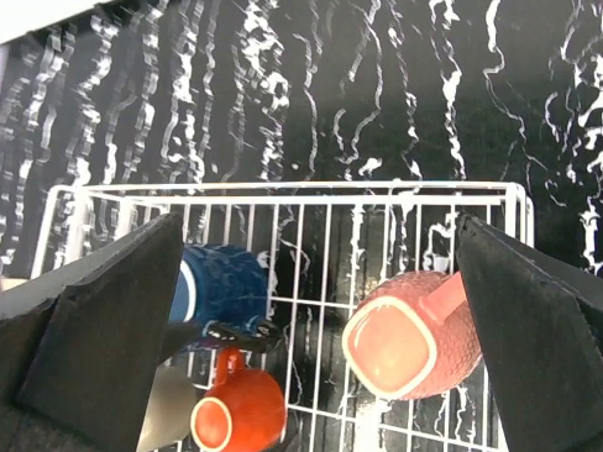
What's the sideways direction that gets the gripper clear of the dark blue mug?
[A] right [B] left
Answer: [A] right
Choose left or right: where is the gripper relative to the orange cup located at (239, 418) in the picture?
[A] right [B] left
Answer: [A] right
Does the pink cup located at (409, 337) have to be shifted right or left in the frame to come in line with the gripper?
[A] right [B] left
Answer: [B] left
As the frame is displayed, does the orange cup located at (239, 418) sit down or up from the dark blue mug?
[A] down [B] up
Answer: [A] down
